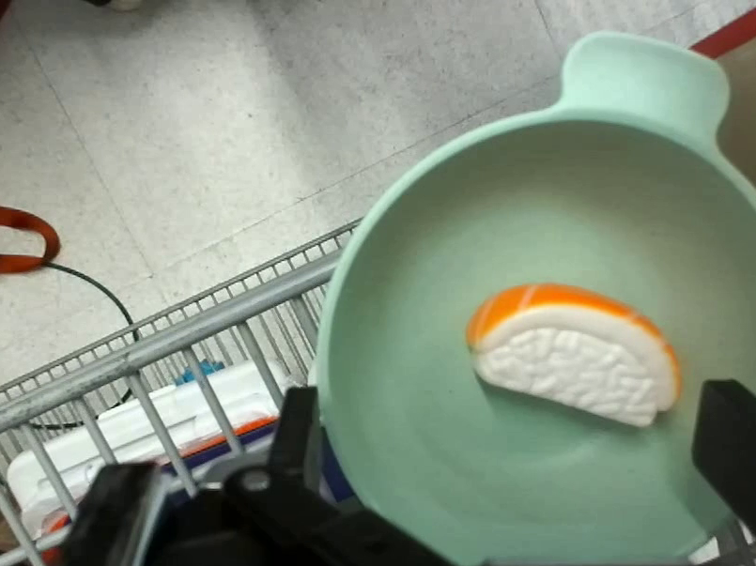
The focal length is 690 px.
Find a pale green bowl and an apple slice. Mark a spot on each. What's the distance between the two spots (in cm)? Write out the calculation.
Pale green bowl: pixel (434, 188), depth ~ 16.9 cm
Apple slice: pixel (575, 361), depth ~ 18.8 cm
Gap in the image plane ~ 5.9 cm
Depth gap = 18.8 - 16.9 = 1.9 cm
Straight-line distance = sqrt(gap in the image plane**2 + depth gap**2) = sqrt(5.9**2 + 1.9**2) = 6.2 cm
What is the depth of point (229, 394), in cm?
63.6
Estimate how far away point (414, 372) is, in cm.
19.6
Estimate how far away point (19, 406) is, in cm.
22.1
